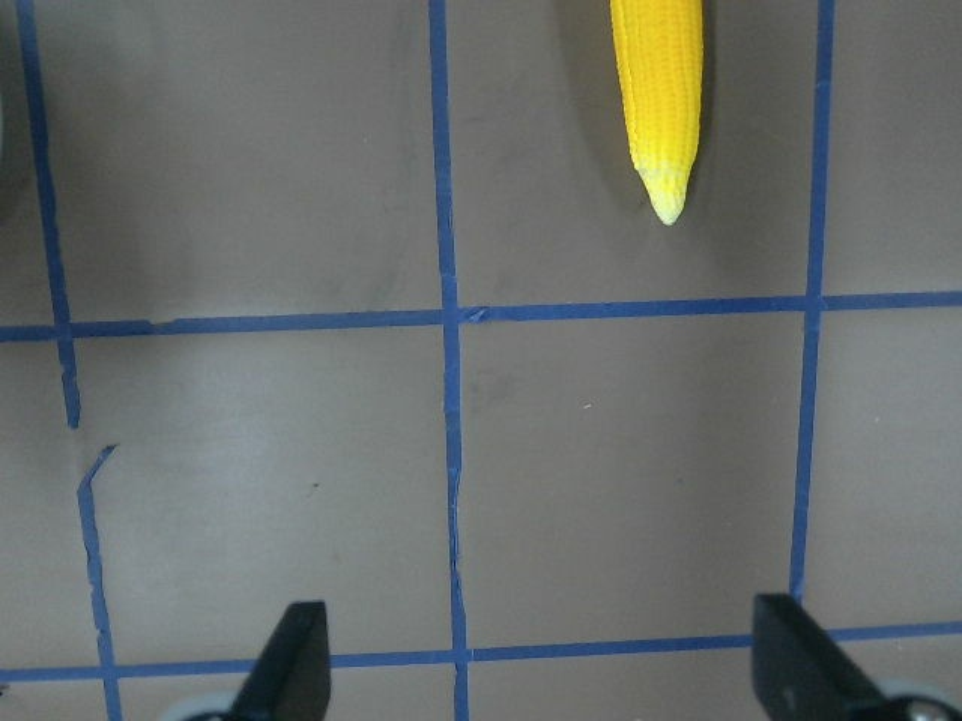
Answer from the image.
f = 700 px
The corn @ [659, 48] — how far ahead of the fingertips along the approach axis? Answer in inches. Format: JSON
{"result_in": 9.4}

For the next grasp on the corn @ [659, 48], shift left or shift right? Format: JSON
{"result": "right"}

